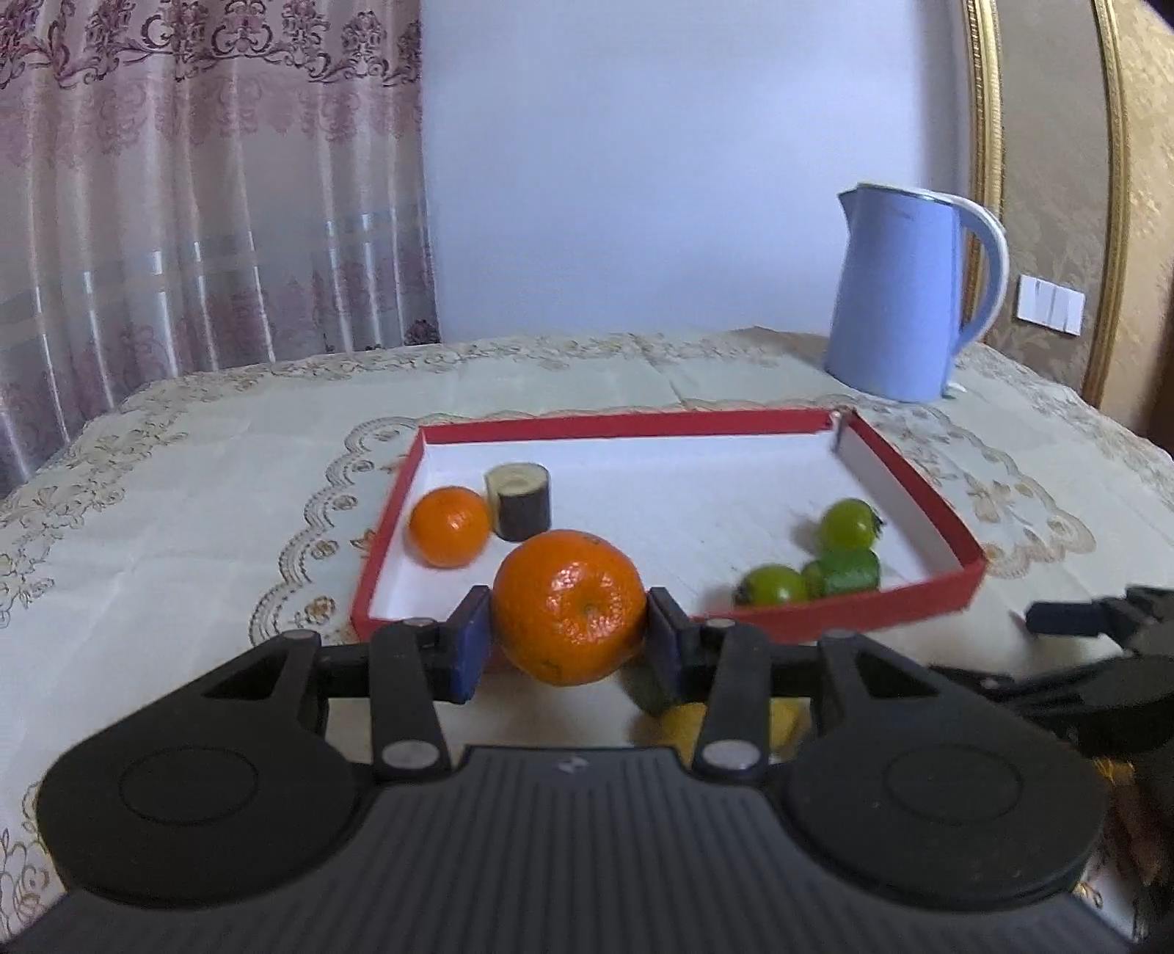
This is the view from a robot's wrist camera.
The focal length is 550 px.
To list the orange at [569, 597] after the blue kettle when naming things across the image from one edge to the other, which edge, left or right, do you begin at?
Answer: right
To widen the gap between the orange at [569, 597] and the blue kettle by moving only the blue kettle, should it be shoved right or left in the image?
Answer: right
